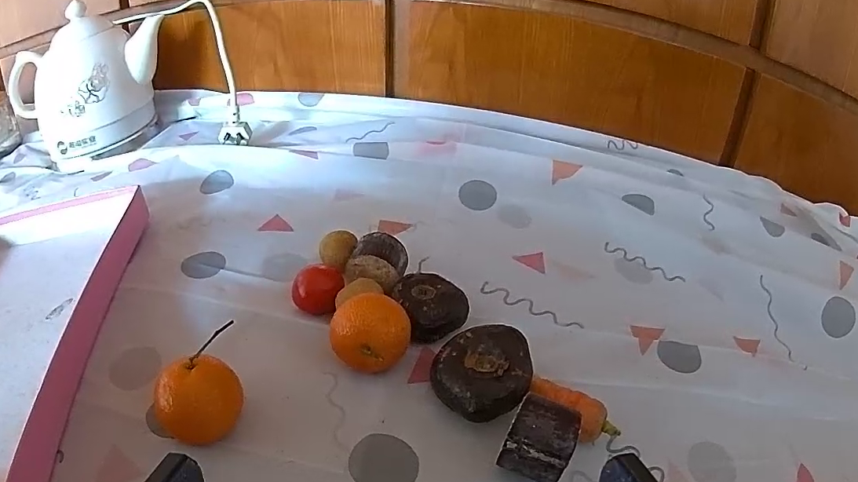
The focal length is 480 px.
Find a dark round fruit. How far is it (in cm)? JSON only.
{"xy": [483, 369], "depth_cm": 21.6}
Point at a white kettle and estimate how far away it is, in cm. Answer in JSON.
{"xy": [95, 93], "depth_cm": 40.4}
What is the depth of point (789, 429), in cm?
21.0
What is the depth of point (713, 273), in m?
0.307
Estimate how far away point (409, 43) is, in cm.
45.4
